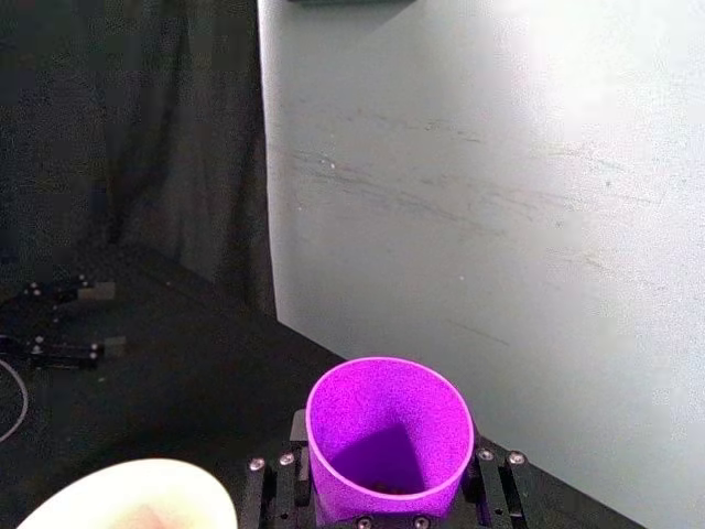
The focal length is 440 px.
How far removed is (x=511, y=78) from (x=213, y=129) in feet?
1.917

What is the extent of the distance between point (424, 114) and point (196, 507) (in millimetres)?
655

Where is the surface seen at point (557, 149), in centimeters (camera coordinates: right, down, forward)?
(29.8, -16.8, 62.4)

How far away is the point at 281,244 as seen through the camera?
106.3 cm

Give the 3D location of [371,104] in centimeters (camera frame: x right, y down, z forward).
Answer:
(3.7, -29.8, 80.1)

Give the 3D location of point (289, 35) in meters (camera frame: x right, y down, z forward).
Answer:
(-0.129, -0.471, 0.886)

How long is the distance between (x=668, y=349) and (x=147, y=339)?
72.1 cm

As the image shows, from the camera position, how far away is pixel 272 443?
44.7 cm

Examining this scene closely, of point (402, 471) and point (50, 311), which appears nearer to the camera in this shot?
point (402, 471)

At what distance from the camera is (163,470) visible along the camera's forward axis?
311mm

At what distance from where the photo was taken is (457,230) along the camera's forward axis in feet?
2.483

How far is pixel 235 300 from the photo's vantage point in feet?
2.283

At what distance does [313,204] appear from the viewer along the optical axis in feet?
3.142

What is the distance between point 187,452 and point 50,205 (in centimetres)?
61.3

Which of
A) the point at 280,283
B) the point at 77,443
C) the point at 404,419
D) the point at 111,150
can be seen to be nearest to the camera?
the point at 404,419

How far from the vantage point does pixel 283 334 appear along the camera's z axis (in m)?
0.617

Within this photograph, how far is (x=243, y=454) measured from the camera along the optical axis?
17.08 inches

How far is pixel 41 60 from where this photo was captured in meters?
0.719

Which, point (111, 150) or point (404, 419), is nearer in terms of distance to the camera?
point (404, 419)

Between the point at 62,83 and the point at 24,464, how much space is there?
63.7 centimetres

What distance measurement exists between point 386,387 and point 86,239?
2.884ft

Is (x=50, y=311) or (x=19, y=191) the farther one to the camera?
(x=19, y=191)

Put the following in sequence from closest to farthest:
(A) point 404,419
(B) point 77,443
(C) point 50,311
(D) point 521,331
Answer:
1. (A) point 404,419
2. (C) point 50,311
3. (B) point 77,443
4. (D) point 521,331
